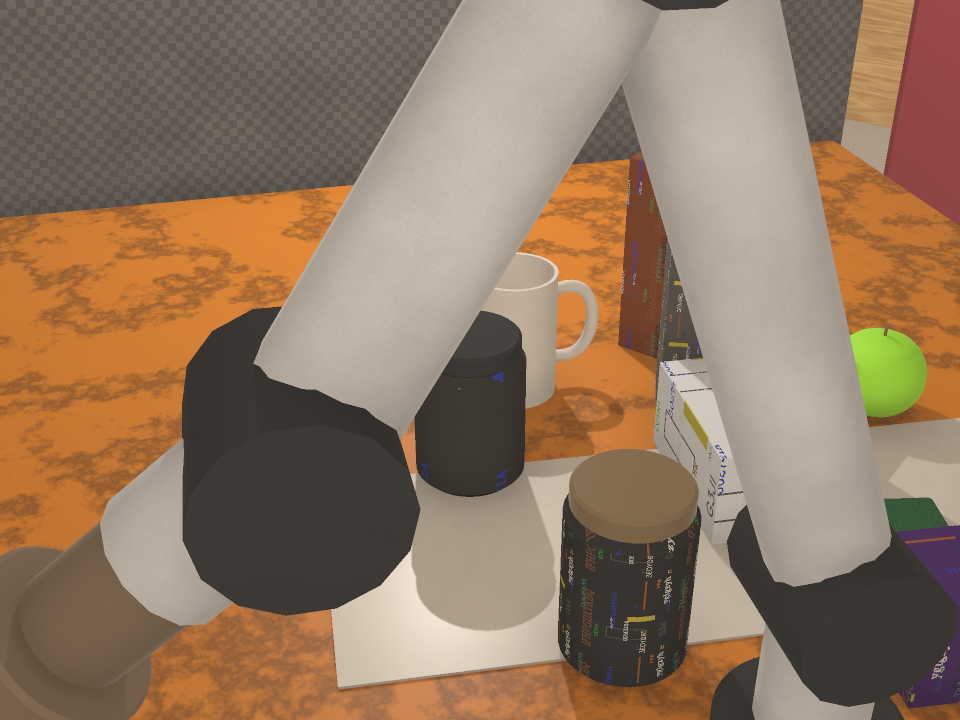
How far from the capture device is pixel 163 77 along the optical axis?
1255 millimetres

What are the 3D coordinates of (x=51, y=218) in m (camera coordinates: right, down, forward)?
(-0.471, -0.155, 1.285)

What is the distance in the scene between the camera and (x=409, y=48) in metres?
1.303

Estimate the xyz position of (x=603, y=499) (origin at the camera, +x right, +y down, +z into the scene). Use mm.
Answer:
(67, 76, 638)

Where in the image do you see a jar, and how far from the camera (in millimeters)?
[476,413], 800 millimeters

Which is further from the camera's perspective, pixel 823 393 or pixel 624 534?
pixel 624 534

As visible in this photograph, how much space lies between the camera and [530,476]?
86.4 centimetres

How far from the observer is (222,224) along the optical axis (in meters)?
1.269

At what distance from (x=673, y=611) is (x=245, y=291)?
0.617 meters

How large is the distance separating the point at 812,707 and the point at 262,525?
32.6 centimetres

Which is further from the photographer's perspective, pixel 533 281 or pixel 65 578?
pixel 533 281

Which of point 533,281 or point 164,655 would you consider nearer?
point 164,655

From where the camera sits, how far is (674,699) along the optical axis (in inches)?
26.69

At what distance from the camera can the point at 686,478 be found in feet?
2.146

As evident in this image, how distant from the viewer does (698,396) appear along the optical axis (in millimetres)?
824

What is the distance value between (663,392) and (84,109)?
73.9cm

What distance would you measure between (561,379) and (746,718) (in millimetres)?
412

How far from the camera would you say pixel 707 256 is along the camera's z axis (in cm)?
44.1
